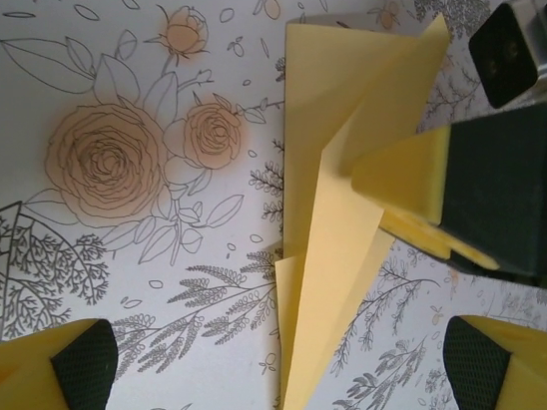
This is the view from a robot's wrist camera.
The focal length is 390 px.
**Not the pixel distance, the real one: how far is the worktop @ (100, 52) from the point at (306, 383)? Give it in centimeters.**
Approx. 16.8 cm.

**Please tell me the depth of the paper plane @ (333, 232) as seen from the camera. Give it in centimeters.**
Approx. 17.5 cm.

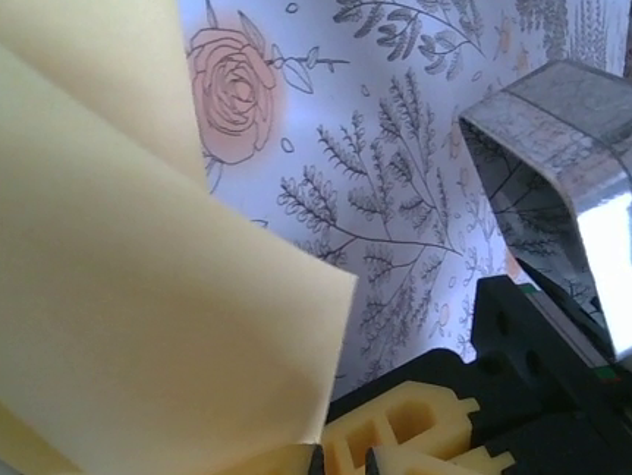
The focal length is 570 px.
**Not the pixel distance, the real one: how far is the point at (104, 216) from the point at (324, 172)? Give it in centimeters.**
Approx. 7.7 cm.

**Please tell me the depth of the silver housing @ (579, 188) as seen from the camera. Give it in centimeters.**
Approx. 8.0 cm.

